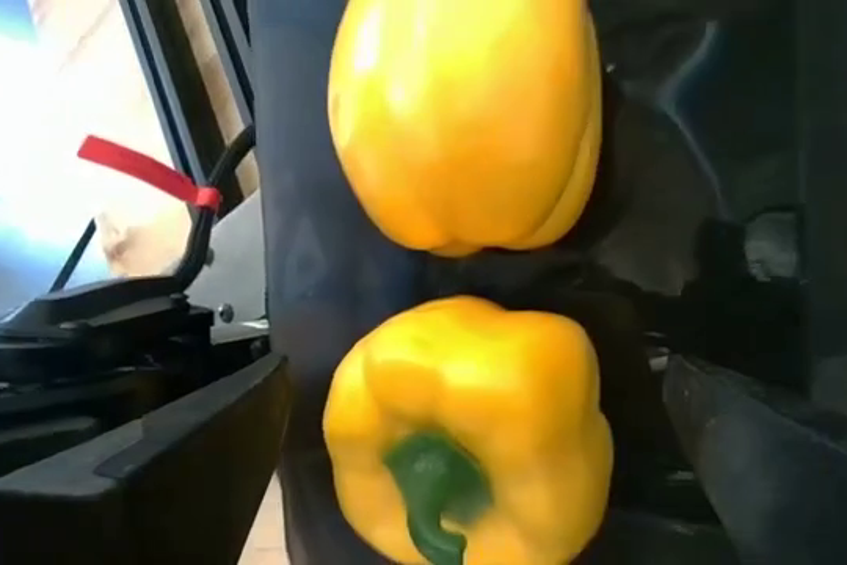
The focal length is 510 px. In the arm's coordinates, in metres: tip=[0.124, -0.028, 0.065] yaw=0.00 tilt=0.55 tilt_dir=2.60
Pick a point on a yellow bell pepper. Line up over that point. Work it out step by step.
Yellow bell pepper: at (469, 432)
Spot straight below the gripper: (481, 376)
Offset right in the image ≈ -0.003 m
Offset up in the image ≈ -0.012 m
Image right, in the arm's axes = (cos(yaw), sin(yaw)) = (cos(0.00), sin(0.00)) = (1.000, 0.000)
Image up, in the arm's axes = (-sin(yaw), cos(yaw)) = (0.000, 1.000)
Move = offset right · image right + offset up · image up = -0.003 · (1.000, 0.000) + (-0.012) · (0.000, 1.000) = (-0.003, -0.012) m
New position = tip + move = (0.124, -0.028) + (-0.003, -0.012) = (0.121, -0.040) m
Distance to move = √((-0.003)² + (-0.012)²) = 0.012 m
Already lined up (within 0.02 m)? 0.012 < 0.02, so yes
